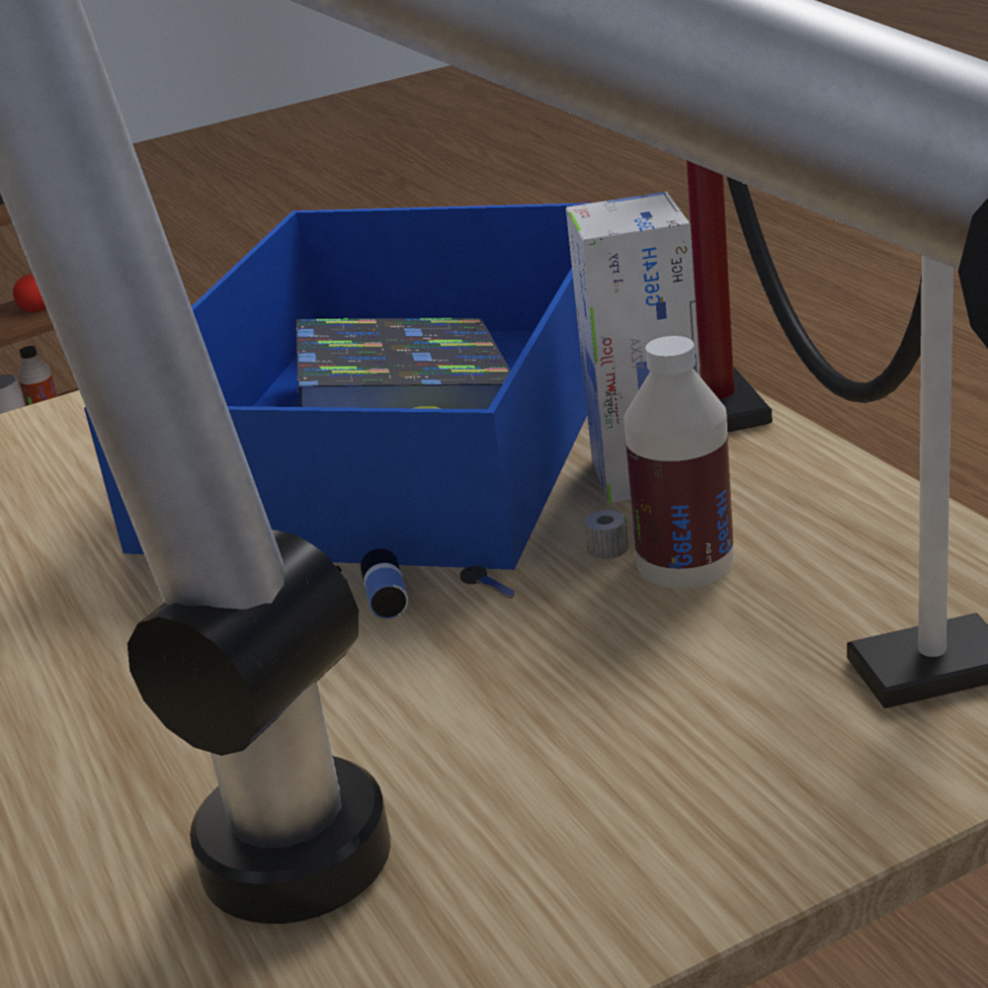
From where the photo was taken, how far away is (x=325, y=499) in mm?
1106

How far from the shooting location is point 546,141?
5000 millimetres

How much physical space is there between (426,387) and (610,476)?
5.98 inches

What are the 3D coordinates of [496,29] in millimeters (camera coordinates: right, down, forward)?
(1, -150, 517)

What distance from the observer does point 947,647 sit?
931 mm

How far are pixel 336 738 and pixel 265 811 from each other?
0.482 ft

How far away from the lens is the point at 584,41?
504mm

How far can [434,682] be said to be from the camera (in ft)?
3.24

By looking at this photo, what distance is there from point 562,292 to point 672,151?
68.7 centimetres

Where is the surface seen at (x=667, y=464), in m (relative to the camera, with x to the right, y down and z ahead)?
(0.109, -0.018, 1.005)

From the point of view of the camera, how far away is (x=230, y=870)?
80.8 centimetres

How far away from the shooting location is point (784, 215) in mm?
4168

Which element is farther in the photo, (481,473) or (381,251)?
(381,251)

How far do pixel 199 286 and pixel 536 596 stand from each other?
333.4 cm

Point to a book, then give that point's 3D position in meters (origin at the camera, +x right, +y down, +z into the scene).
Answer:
(397, 364), at (-0.074, -0.100, 1.235)

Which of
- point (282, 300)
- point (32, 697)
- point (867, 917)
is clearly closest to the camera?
point (867, 917)

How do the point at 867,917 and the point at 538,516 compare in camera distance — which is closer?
the point at 867,917

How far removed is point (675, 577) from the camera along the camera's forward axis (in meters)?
1.04

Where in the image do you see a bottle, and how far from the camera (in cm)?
(679, 471), 100.6 cm
